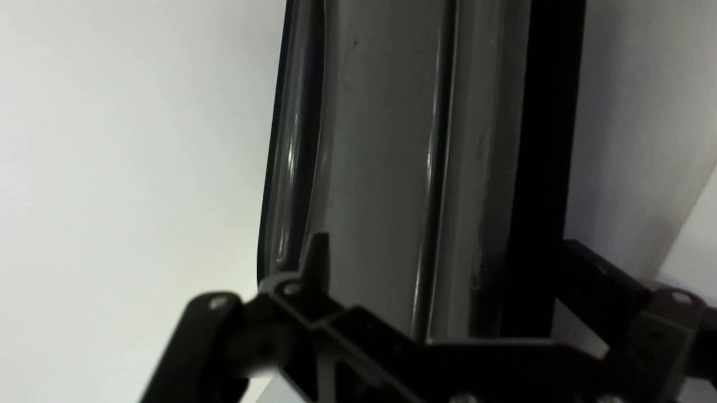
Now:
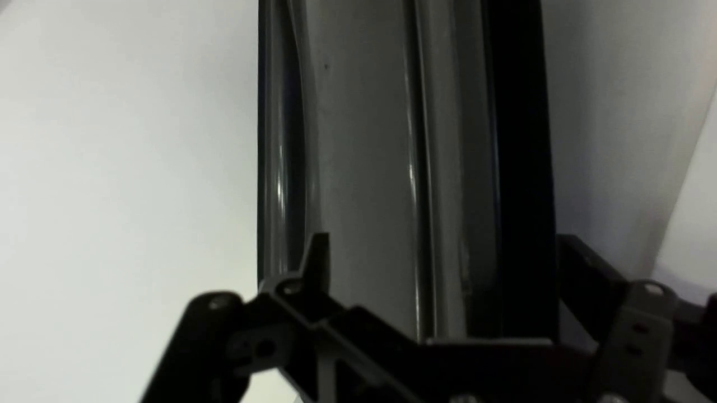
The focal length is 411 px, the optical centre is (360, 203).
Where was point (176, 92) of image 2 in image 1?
[196, 47]
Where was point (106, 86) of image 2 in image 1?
[126, 31]
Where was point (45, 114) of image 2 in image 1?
[63, 52]
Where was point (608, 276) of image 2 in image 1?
on the gripper
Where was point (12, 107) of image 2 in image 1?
[31, 40]
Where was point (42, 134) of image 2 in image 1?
[58, 72]
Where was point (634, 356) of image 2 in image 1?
on the gripper
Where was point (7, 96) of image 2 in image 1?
[26, 28]
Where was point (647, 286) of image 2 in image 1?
on the gripper
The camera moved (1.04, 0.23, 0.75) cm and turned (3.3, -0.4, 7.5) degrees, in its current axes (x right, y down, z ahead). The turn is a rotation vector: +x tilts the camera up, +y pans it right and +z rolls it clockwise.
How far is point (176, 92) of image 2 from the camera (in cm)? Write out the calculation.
Same point in image 1: (196, 47)
Lens distortion: small
Without the rotation = (196, 47) rotated by (-3.3, 0.4, -7.5) degrees = (185, 96)
Disparity in x = 185 - 176 = 9 px, too small to triangulate
Estimated depth ≈ 63.8 cm
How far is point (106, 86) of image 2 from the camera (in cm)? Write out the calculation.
Same point in image 1: (126, 31)
Lens distortion: small
Without the rotation = (126, 31) rotated by (-3.3, 0.4, -7.5) degrees = (116, 89)
Disparity in x = 116 - 106 = 10 px
Pixels from centre = 116 - 360 = -244 px
Depth = (focal length × move right - pixels from centre × move ahead) / disparity = (411 × 1.04 - (-244) × 0.75) / 10 = (427.44 - (-183)) / 10 = 610.44 / 10 = 61.0 cm
